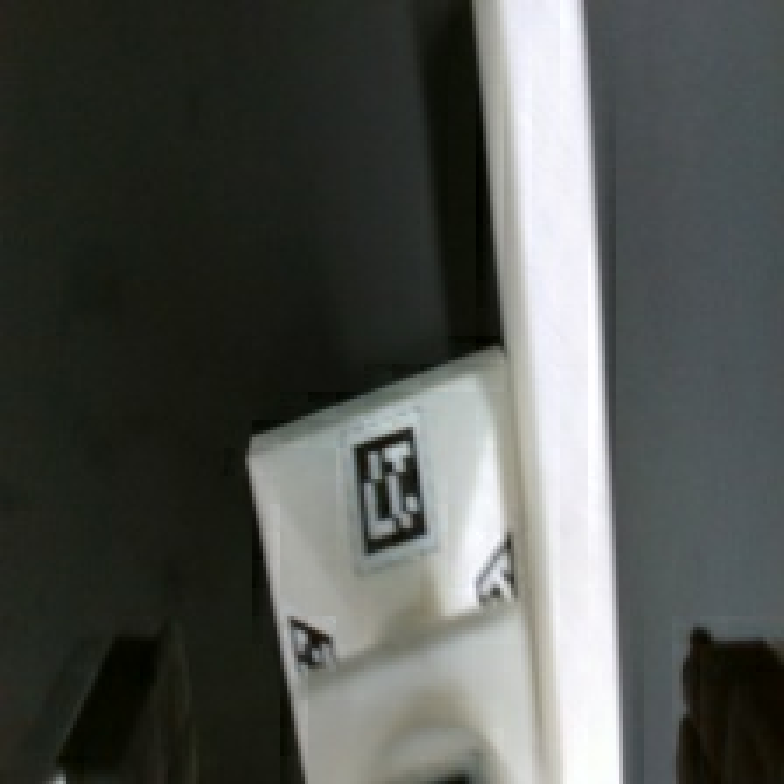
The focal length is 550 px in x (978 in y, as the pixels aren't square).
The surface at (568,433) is 3 centimetres above the work surface.
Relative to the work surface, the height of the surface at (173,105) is 0 centimetres.
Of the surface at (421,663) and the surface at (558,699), the surface at (421,663) is higher.
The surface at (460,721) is 7 centimetres above the work surface.
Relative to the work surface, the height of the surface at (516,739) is 6 centimetres.
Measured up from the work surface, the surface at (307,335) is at 0 centimetres.
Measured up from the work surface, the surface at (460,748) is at 7 centimetres.
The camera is 17 centimetres above the work surface.
